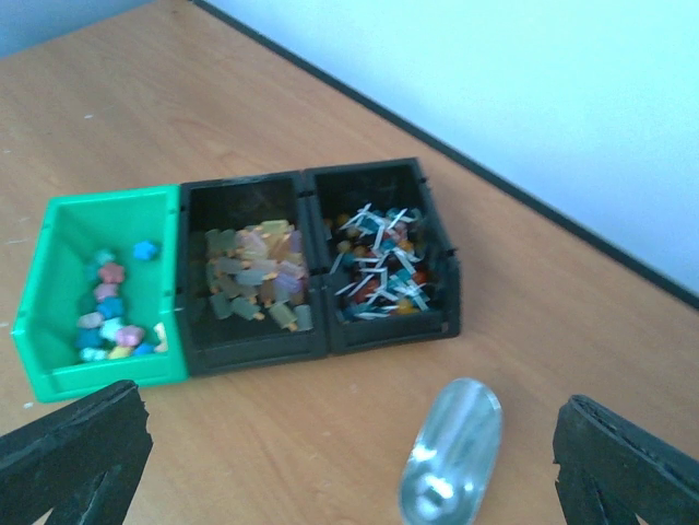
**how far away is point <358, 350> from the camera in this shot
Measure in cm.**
37.9 centimetres

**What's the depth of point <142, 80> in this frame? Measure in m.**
0.637 metres

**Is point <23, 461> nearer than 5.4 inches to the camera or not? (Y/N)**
Y

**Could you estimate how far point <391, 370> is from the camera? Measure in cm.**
39.8 centimetres

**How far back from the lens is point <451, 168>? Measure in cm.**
54.6 centimetres

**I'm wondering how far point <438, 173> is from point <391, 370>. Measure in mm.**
266 millimetres

